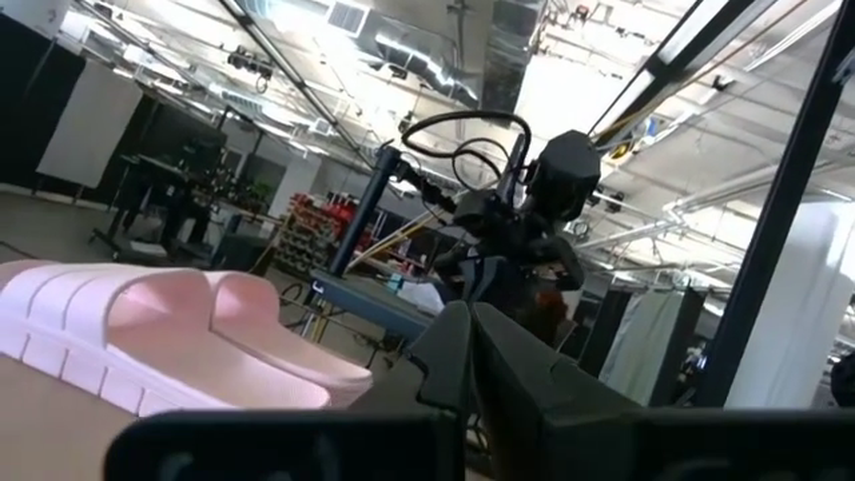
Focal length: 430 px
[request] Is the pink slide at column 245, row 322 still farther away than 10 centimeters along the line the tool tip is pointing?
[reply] yep
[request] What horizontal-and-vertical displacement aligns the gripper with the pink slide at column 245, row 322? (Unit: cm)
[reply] 16 left, then 12 down
